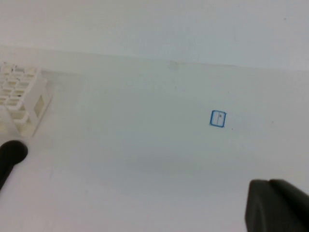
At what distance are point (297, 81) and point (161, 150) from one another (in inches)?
13.81

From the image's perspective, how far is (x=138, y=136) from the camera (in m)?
0.49

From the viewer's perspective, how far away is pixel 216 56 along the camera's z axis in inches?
24.86

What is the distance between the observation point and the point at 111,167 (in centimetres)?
45.0

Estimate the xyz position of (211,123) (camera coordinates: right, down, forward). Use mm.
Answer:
(109, 8, 522)

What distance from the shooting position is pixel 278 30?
1.887 ft

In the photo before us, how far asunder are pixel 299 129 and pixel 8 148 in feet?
1.61

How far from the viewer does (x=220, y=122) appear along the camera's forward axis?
52.5 cm

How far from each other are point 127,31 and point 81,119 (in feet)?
0.70

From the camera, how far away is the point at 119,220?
395 mm

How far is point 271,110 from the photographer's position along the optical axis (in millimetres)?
555

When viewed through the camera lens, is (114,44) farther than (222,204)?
Yes

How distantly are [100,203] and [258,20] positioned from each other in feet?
1.45

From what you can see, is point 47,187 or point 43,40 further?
point 43,40

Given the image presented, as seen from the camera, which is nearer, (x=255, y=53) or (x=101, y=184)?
(x=101, y=184)

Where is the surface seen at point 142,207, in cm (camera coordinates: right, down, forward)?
(-1.2, 12.3, 40.9)

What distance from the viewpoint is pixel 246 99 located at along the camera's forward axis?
57.0 centimetres

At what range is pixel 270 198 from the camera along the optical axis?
0.10 m

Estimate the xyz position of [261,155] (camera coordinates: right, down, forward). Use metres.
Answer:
(0.182, 0.060, 0.482)

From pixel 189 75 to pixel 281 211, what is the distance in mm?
537

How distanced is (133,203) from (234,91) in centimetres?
31.0
